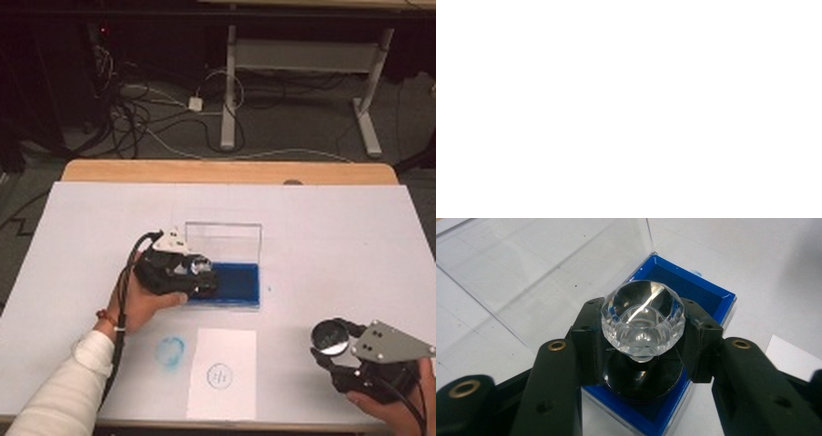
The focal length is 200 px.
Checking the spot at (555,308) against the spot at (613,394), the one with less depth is the spot at (613,394).
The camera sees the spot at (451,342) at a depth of 15.0 centimeters.
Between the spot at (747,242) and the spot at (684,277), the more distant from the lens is the spot at (747,242).
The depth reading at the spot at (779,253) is 22.3 centimeters.
